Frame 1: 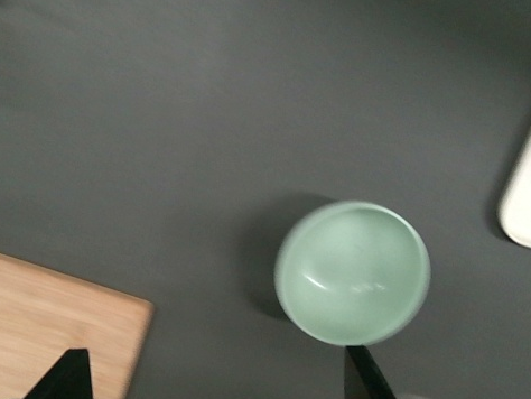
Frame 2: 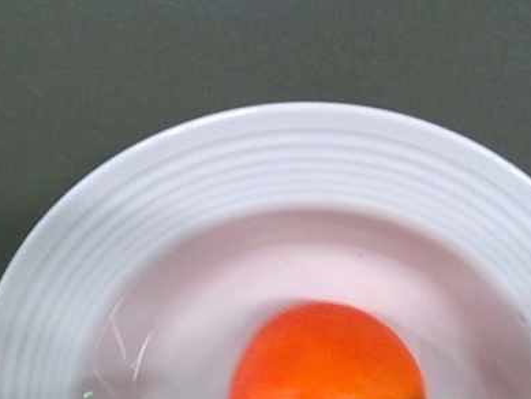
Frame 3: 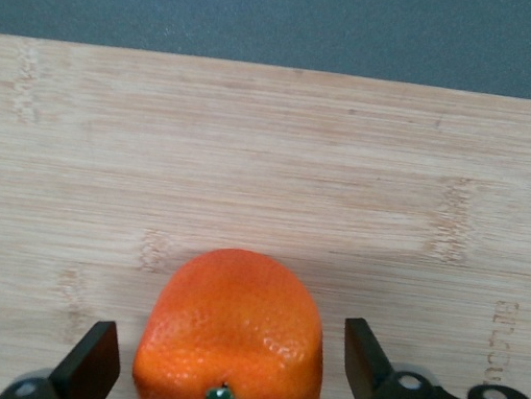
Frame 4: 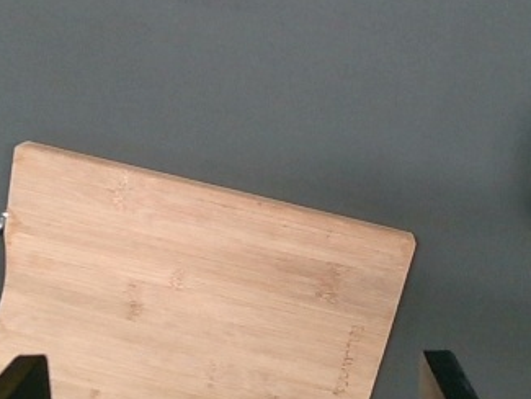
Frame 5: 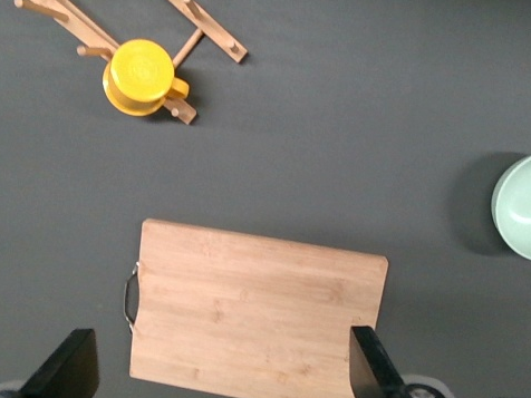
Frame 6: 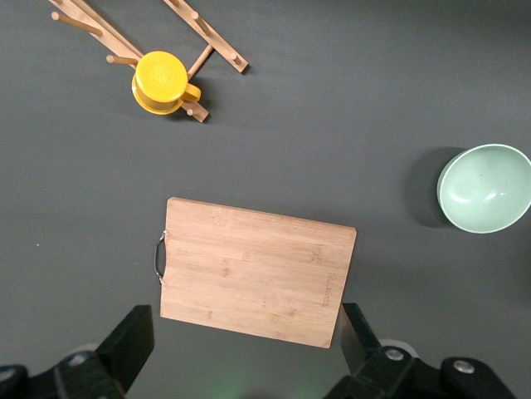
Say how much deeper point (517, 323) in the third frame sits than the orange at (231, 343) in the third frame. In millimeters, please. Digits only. 54
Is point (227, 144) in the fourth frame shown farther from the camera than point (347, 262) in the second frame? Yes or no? yes
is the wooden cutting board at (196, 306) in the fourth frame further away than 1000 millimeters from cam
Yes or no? no
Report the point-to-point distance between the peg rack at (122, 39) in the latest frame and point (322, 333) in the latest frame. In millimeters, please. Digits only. 605
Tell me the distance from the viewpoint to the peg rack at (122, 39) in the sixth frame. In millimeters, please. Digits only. 502
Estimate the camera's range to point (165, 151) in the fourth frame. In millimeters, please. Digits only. 516
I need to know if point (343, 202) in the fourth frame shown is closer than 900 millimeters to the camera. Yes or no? yes
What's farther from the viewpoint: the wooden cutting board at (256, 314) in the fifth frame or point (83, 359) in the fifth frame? wooden cutting board at (256, 314) in the fifth frame
